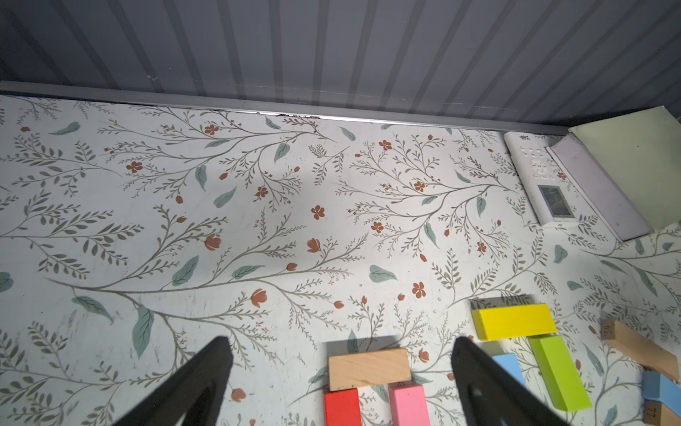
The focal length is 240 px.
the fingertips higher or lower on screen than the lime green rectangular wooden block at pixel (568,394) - higher
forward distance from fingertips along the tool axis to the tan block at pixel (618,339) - 0.118 m
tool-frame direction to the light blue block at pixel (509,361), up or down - down
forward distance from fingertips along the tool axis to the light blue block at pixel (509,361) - 0.088 m
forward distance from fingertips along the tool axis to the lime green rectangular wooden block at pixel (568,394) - 0.072 m
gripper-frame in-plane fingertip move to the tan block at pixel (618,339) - right: 0.316 m and down: 0.155 m
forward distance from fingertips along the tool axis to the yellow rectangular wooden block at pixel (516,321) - 0.118 m
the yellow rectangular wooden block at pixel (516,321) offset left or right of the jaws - right: 0.191 m
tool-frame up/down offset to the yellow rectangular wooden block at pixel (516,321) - down: 0.128 m
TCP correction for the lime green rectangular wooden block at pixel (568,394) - right: 0.226 m and down: 0.169 m
